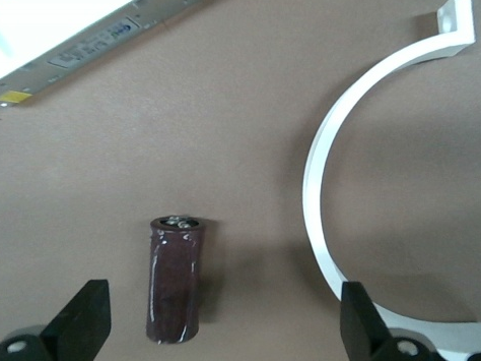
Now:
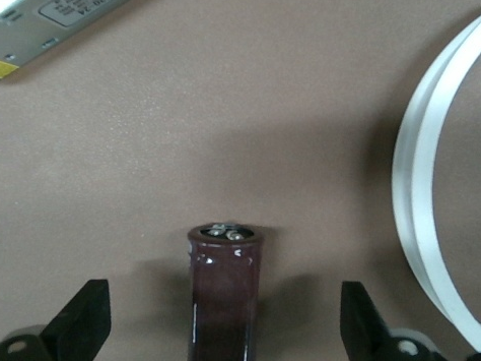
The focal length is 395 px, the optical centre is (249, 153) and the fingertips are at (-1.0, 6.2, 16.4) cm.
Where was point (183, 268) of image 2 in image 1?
[147, 248]
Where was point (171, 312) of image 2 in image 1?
[137, 280]
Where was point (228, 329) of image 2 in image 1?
[176, 293]
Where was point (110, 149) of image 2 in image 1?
[97, 158]
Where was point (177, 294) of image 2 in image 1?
[141, 266]
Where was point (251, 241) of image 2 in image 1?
[195, 229]
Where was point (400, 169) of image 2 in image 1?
[305, 182]
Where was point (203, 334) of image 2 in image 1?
[158, 295]
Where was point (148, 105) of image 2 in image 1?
[127, 126]
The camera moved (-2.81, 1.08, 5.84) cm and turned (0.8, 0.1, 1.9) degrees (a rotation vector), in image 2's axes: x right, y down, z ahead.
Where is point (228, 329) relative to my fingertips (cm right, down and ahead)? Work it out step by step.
In image 1: (176, 293)
Lens distortion: small
Without the rotation = (176, 293) rotated by (-0.8, -0.1, -1.9) degrees = (180, 302)
Disparity in x = 180 - 228 = -48 px
Pixels from centre = 180 - 249 = -69 px
Depth = (focal length * move right - pixels from centre * move ahead) / disparity = (395 * (-2.81) - (-69) * 5.84) / (-48) = (-1109.95 - (-402.96)) / (-48) = -706.99 / (-48) = 14.7 cm
Right of the camera = (x - centre x) * depth / focal length = (228 - 249) * 14.7 / 395 = -0.8 cm
Down from the camera = (y - centre y) * depth / focal length = (329 - 153) * 14.7 / 395 = 6.5 cm
Offset = (right, down, depth) - fingertips = (-0.8, 6.5, 14.7) - (-1.0, 6.2, 16.4) = (0.2, 0.3, -1.7) cm
Between the fingers? yes
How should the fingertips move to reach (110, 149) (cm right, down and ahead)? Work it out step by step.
In image 1: (97, 158)
Lens distortion: small
Without the rotation = (97, 158) rotated by (-0.8, -0.1, -1.9) degrees = (96, 169)
Disparity in y = 169 - 149 = 20 px
Pixels from centre = 169 - 153 = 16 px
Depth = (focal length * move down - pixels from centre * move ahead) / disparity = (395 * 1.08 - 16 * 5.84) / 20 = (426.6 - 93.44) / 20 = 333.16 / 20 = 16.7 cm
Right of the camera = (x - centre x) * depth / focal length = (110 - 249) * 16.7 / 395 = -5.9 cm
Down from the camera = (y - centre y) * depth / focal length = (149 - 153) * 16.7 / 395 = -0.2 cm
Offset = (right, down, depth) - fingertips = (-5.9, -0.2, 16.7) - (-1.0, 6.2, 16.4) = (-4.9, -6.4, 0.3) cm
Between the fingers? no
